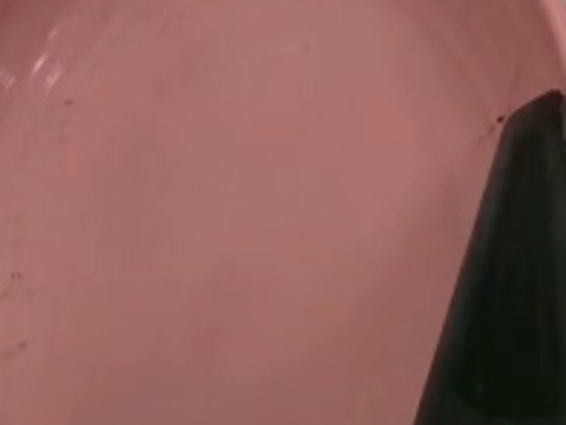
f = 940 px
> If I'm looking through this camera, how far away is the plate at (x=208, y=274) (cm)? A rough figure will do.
The camera is 19 centimetres from the plate at (x=208, y=274).
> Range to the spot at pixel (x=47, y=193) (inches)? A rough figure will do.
Around 9 inches.
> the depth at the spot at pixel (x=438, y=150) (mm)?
That's 152 millimetres.
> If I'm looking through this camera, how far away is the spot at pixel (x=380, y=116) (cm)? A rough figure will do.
16 centimetres or so.
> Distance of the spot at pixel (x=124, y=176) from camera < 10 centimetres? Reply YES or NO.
NO
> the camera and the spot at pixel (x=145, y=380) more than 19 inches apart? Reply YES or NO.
NO
